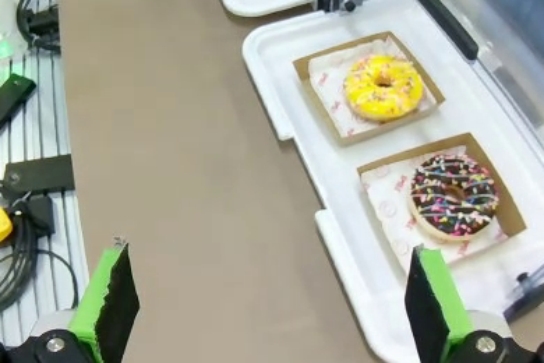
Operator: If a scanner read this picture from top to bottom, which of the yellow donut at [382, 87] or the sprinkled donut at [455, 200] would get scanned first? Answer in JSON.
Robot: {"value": "the yellow donut"}
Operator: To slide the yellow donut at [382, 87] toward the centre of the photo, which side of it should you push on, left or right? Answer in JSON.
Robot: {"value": "right"}
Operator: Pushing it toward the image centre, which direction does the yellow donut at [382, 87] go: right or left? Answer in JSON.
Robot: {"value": "left"}
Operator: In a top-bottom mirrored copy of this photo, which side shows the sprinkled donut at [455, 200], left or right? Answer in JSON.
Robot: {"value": "right"}
